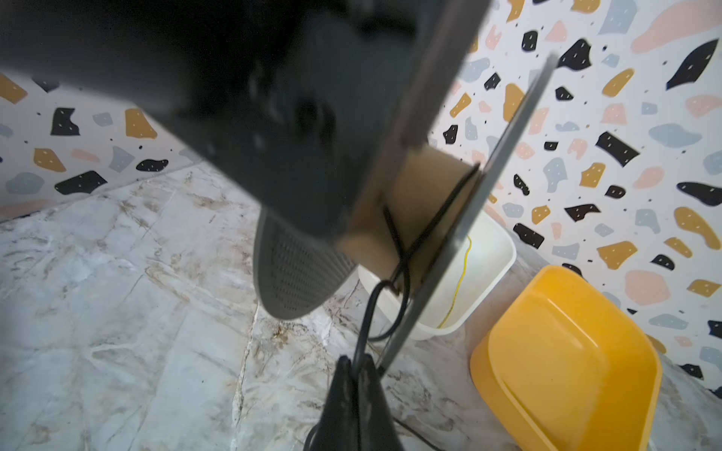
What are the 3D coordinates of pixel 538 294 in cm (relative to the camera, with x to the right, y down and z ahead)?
(30.6, 11.2, 42.2)

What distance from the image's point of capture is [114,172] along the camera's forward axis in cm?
44.0

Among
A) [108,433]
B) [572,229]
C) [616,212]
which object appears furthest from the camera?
[572,229]

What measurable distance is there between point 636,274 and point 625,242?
0.185 feet

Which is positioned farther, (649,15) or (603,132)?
(603,132)

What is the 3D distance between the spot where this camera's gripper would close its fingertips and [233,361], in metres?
0.26

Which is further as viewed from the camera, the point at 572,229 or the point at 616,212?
the point at 572,229

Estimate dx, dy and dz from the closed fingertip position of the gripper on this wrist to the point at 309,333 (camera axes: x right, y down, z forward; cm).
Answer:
(-5.6, 8.2, 22.8)

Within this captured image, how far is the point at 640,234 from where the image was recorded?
1.298ft

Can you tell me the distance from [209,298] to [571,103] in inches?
23.20

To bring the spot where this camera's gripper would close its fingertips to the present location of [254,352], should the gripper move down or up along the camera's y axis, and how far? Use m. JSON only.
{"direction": "down", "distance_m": 0.092}

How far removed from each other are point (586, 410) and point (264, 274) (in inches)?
17.90

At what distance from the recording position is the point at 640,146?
0.36 meters

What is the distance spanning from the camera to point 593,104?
376mm

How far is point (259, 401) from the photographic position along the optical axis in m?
0.27

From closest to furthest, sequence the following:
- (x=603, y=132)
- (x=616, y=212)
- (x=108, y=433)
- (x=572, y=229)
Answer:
(x=108, y=433) < (x=603, y=132) < (x=616, y=212) < (x=572, y=229)

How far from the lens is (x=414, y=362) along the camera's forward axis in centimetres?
32.6

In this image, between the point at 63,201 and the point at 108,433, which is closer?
the point at 108,433

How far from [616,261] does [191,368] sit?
64.8cm

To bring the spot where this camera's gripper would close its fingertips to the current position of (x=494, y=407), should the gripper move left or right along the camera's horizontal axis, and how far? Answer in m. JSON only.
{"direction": "right", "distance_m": 0.164}

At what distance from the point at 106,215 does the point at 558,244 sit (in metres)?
0.76

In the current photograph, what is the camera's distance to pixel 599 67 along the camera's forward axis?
1.171ft

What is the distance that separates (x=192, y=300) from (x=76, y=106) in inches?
12.42

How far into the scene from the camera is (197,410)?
257mm

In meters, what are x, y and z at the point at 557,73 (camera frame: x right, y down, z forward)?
(0.312, -0.216, 0.391)

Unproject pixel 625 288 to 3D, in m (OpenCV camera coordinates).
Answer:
(0.466, 0.106, 0.437)

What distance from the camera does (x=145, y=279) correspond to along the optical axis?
0.32 metres
